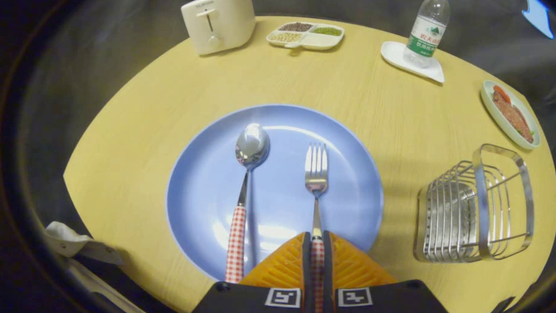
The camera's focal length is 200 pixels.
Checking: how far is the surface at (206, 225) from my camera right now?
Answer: around 18.7 cm
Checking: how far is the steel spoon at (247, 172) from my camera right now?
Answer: around 20.8 cm
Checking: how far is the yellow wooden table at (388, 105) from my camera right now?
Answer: around 25.0 cm
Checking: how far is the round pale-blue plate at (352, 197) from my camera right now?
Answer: around 18.0 cm
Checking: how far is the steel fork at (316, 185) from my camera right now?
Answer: around 18.7 cm
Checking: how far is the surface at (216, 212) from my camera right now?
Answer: around 19.4 cm
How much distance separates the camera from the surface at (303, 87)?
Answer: around 28.8 cm
